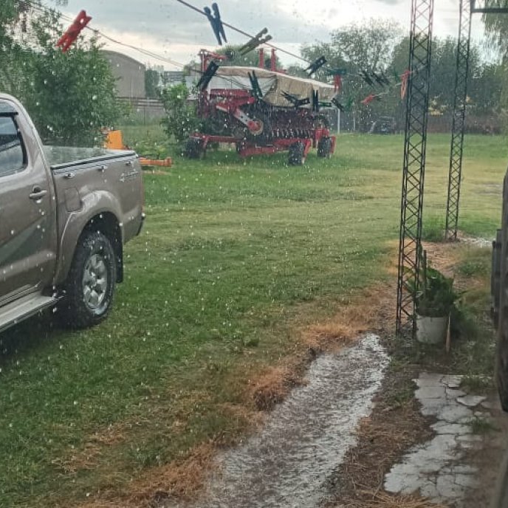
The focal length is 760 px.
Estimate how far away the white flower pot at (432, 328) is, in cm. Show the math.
Endpoints: (416, 328), (448, 328)
Real size ≈ 25.1 cm
Size in pixels = 448 - 416 = 32 px
Depth = focal length × real size / size in pixels = 760 × 25.1 / 32 = 596.1 cm
